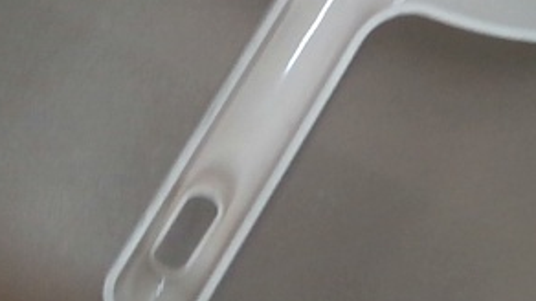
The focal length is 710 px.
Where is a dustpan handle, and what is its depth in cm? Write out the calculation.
Location: (169, 267)
Opposite edges: (200, 122), (281, 175)
Size in the image = √((281 - 200)² + (175 - 122)²) = 97 px
Actual size ≈ 3.0 cm
Distance = focal length · actual size / size in the image = 710 · 3.0 / 97 = 22.0 cm
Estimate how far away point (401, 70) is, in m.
0.29
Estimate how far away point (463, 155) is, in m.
0.30
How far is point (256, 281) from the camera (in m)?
0.32
